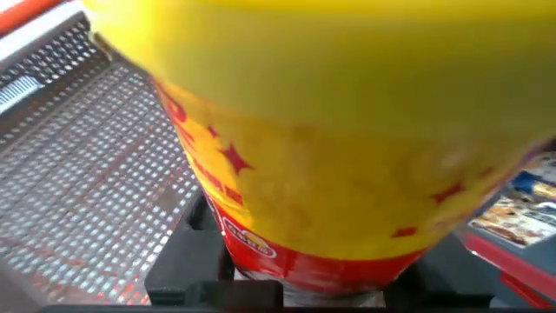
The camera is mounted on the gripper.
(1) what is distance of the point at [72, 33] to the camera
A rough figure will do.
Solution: ~408 mm
